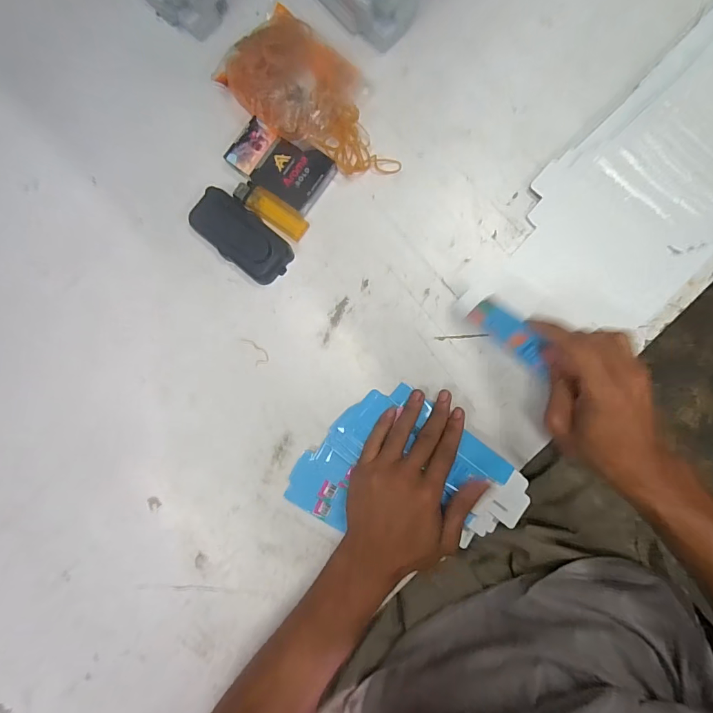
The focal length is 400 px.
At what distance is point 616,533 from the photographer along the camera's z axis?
0.411 m

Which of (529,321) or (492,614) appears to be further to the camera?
(492,614)

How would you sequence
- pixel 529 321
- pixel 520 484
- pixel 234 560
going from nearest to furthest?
1. pixel 529 321
2. pixel 520 484
3. pixel 234 560

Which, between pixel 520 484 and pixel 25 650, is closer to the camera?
pixel 520 484

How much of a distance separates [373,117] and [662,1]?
0.297 meters

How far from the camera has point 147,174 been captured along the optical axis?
0.417 metres

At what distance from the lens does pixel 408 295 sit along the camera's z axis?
396 mm

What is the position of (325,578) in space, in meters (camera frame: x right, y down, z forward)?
(-0.026, 0.190, 0.339)

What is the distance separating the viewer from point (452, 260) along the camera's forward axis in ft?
1.295

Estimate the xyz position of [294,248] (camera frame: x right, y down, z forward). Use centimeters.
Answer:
(-6.4, -11.0, 40.4)

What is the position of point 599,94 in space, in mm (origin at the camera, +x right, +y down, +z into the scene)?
(233, -252, 380)

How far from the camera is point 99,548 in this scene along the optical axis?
1.348 feet

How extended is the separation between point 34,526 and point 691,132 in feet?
2.471

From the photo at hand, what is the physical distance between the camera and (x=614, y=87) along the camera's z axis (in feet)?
1.243

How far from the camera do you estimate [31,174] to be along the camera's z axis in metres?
0.415

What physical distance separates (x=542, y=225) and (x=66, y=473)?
551 mm

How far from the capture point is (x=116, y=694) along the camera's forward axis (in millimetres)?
405

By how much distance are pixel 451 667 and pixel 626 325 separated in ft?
1.189

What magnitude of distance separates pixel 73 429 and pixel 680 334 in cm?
130.8

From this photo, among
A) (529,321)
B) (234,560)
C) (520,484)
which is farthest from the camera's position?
(234,560)

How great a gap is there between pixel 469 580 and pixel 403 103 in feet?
1.622

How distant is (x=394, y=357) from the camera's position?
1.294 ft

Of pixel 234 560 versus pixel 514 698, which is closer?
pixel 514 698
